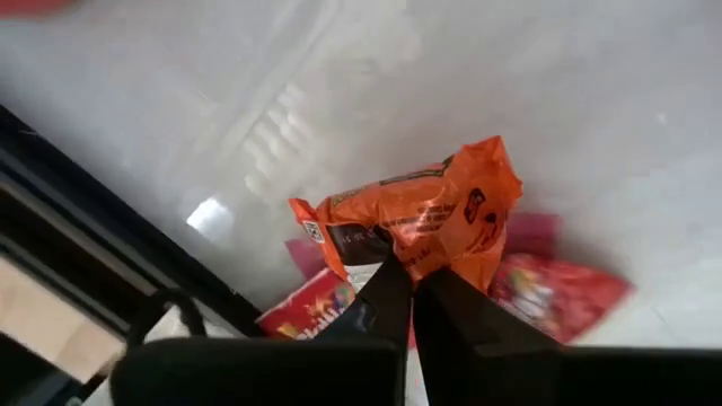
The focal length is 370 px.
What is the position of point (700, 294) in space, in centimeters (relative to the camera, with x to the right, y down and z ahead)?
(13.9, 3.6, 15.0)

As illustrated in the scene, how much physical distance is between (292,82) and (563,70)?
0.10 meters

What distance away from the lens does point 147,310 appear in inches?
7.86

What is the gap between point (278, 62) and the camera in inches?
5.48

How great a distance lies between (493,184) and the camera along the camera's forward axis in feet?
0.31

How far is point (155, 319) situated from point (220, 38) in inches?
5.87

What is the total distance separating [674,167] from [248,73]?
0.530 ft

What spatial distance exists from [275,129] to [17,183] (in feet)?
0.43

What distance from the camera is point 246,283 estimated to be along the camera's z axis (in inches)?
7.75

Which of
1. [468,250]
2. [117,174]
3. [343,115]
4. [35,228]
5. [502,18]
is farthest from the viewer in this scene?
[35,228]

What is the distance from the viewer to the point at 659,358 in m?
0.03

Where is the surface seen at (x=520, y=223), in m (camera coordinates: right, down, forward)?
(0.064, 0.007, 0.150)

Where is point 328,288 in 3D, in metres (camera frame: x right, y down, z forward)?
(-0.016, 0.037, 0.168)

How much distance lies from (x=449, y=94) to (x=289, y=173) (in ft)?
0.24

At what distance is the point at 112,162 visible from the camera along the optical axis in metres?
0.18

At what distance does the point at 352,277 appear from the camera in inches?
4.38

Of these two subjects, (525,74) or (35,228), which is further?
(35,228)

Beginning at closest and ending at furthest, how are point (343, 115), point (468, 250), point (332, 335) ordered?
point (332, 335) → point (468, 250) → point (343, 115)

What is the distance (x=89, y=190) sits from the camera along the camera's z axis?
0.18m

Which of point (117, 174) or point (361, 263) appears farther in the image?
point (117, 174)

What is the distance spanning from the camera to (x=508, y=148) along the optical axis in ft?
0.45

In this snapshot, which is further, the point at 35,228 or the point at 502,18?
the point at 35,228

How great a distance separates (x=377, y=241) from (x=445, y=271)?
0.02m
